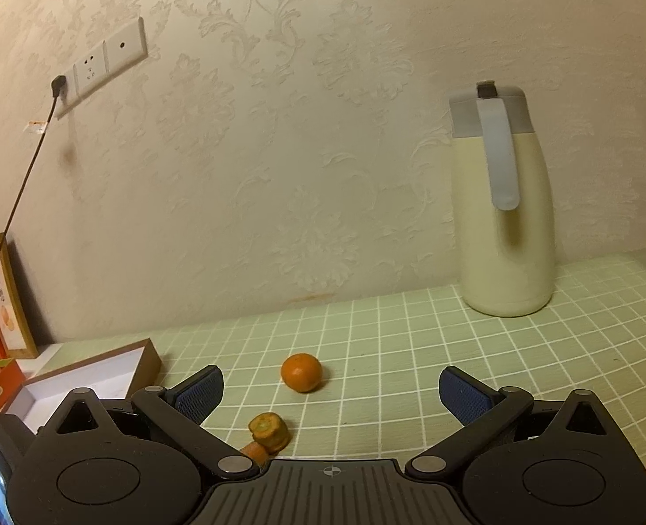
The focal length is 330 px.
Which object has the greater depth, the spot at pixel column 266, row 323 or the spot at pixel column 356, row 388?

spot at pixel column 266, row 323

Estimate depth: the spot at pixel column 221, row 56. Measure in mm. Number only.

417

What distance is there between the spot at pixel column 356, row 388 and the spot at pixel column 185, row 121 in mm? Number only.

456

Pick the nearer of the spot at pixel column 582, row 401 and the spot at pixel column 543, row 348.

spot at pixel column 582, row 401

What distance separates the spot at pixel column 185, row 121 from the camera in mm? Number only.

459

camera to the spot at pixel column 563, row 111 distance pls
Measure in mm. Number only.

370

